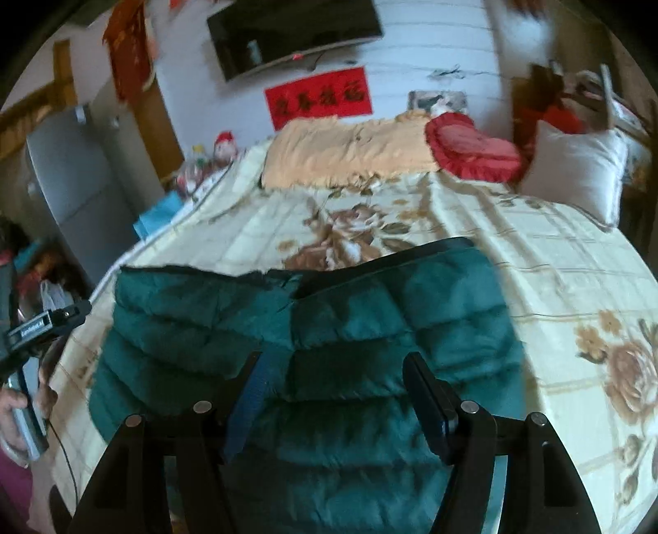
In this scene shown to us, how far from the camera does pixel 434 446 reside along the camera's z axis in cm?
7.0

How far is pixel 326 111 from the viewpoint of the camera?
95.3 centimetres

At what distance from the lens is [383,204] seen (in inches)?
20.64

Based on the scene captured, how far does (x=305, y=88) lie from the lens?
87.5cm

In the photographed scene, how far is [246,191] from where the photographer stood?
89.9 cm

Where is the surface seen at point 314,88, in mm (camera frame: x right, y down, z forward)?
(-74, -911, 874)

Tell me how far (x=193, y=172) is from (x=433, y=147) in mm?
1068

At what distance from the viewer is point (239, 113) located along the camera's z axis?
3.303 feet

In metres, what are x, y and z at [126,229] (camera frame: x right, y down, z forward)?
(-1.434, -0.431, 1.310)

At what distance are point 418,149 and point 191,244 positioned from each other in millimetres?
776

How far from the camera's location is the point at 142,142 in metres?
1.174

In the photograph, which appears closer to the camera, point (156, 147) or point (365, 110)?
point (365, 110)

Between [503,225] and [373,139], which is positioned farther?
[373,139]

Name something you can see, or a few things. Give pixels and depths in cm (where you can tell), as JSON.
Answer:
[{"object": "green puffer jacket", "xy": [312, 329]}, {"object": "floral bedspread", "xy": [555, 263]}, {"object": "peach pillow", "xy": [350, 152], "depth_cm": 80.0}]

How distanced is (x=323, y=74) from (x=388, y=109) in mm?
331

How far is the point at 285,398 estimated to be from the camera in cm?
20.2

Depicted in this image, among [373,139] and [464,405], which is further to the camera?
[373,139]

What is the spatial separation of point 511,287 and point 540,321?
6.5 cm
